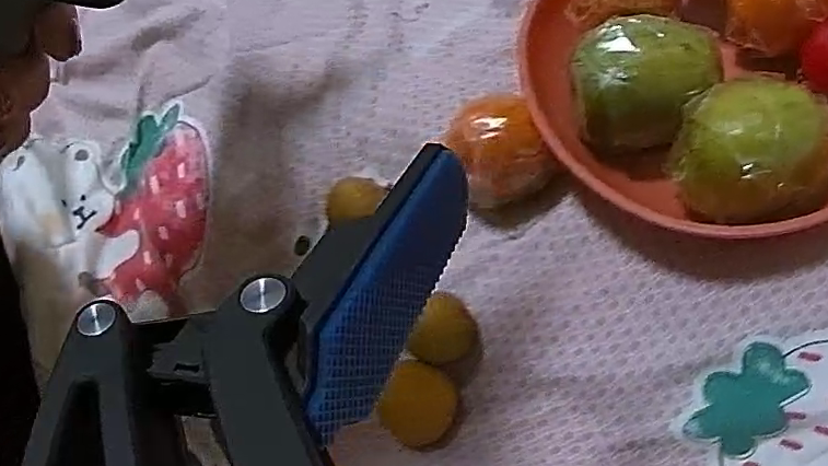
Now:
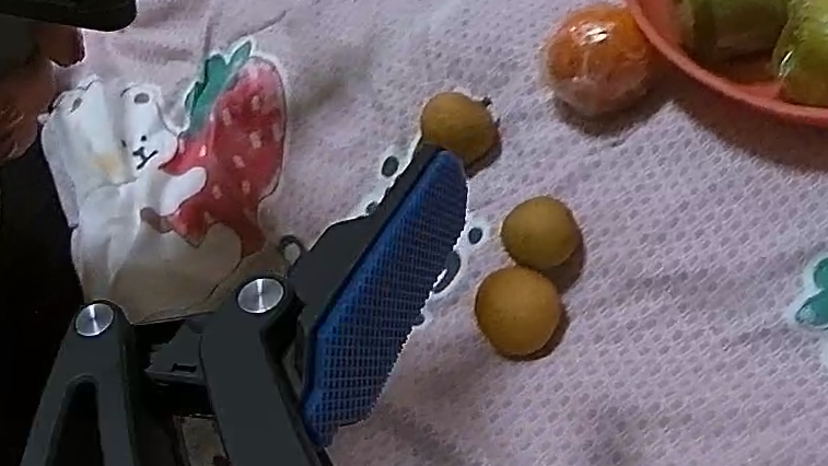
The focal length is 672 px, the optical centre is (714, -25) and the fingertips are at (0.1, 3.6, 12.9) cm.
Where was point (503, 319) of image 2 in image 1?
[401, 410]
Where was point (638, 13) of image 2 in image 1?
[533, 106]
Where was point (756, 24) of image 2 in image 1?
[651, 124]
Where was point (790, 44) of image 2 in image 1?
[685, 148]
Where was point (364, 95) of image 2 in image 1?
[278, 172]
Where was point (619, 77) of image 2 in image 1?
[513, 173]
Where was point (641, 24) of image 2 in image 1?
[536, 119]
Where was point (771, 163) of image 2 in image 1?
[665, 269]
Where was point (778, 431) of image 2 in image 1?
out of view
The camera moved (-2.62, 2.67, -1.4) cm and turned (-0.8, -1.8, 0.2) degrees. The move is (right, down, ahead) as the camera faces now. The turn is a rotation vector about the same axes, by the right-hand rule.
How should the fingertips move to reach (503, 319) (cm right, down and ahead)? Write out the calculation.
In image 1: (401, 410)
Lens distortion: too large to triangulate
Depth ≈ 16.8 cm
Right of the camera ≈ -6.1 cm
Down from the camera ≈ 9.9 cm
From the fingertips = (right, down, depth) − fingertips = (-6.1, 9.9, 16.8) − (0.1, 3.6, 12.9) = (-6.2, 6.3, 3.9) cm
Between the fingers? no
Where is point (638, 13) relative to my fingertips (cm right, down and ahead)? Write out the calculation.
In image 1: (533, 106)
Lens distortion: small
With the camera's turn undone = (533, 106) rotated by (0.8, 1.8, -0.2) degrees = (556, 96)
Parallax in y = 96 − 13 = 83 px
Pixels from centre = 96 − (-25) = 121 px
Depth = (focal length × move down − pixels from centre × move ahead) ÷ parallax = (672 × 2.67 − 121 × (-1.4)) ÷ 83 = (1794.24 − (-169.4)) ÷ 83 = 1963.64 ÷ 83 = 23.7 cm
Right of the camera = (x − centre x) × depth ÷ focal length = (638 − 714) × 23.7 ÷ 672 = -2.7 cm
Down from the camera = (y − centre y) × depth ÷ focal length = (13 − (-25)) × 23.7 ÷ 672 = 1.3 cm
From the fingertips = (right, down, depth) − fingertips = (-2.7, 1.3, 23.7) − (0.1, 3.6, 12.9) = (-2.8, -2.3, 10.8) cm
Between the fingers? no
